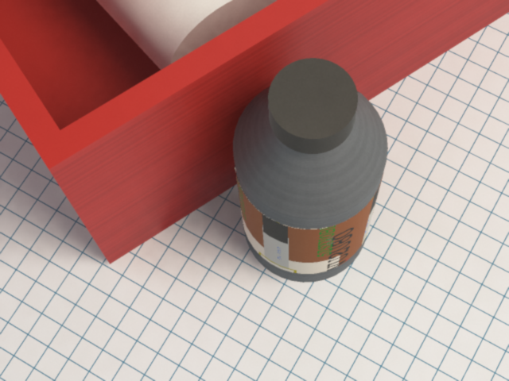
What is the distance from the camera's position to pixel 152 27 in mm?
407

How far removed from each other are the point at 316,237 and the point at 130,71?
15.2 centimetres

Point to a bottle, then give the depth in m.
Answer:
(308,171), 0.332 m

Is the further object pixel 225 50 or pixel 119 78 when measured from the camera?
pixel 119 78

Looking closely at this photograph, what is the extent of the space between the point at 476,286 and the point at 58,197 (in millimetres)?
198

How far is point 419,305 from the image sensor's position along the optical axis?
0.427 metres

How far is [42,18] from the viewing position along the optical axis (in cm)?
48.1

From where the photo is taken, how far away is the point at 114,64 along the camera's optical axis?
18.52 inches

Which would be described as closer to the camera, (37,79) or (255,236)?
(255,236)

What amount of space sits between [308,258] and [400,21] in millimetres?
108

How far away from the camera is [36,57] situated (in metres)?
0.473

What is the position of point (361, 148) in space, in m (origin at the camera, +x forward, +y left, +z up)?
(0.338, -0.038, 0.015)

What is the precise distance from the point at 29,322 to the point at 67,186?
0.360 ft

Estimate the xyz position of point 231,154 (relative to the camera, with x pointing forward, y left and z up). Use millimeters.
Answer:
(415, 10, 16)

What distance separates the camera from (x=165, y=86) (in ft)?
1.100

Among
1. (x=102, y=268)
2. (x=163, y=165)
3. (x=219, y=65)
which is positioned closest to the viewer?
(x=219, y=65)

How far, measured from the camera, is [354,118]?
32.0 centimetres

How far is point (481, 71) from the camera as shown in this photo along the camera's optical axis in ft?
1.529
